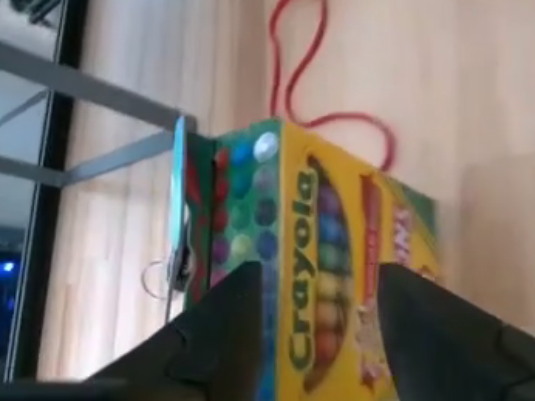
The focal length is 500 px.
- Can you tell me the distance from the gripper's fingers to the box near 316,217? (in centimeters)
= 2.3
